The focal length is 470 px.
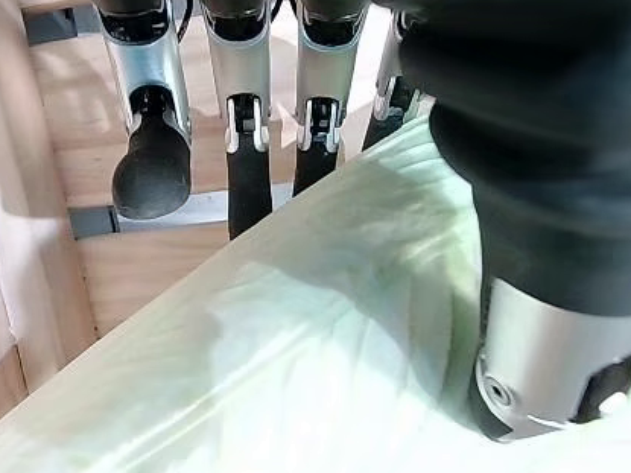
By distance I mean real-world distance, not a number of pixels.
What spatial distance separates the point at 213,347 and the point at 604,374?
86 mm

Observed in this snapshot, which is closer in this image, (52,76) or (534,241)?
(534,241)

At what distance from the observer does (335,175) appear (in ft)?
0.470

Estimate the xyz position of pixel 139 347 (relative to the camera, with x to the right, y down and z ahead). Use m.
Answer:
(-0.050, 0.031, 0.131)

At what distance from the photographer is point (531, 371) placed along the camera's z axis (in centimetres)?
8.0

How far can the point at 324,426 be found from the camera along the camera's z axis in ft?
0.380

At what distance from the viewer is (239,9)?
0.385 feet

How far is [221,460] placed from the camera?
0.115 meters

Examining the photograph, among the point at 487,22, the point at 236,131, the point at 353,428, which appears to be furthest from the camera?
the point at 236,131

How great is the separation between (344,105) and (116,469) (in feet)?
0.392

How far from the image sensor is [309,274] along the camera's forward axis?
0.127 meters

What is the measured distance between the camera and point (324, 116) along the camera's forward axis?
15.1 centimetres

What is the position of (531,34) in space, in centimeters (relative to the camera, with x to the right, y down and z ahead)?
(2.2, -2.0, 5.0)

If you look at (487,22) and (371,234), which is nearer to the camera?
(487,22)

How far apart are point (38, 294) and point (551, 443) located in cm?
20.9

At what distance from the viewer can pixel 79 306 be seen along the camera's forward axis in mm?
231

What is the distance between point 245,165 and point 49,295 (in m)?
0.124
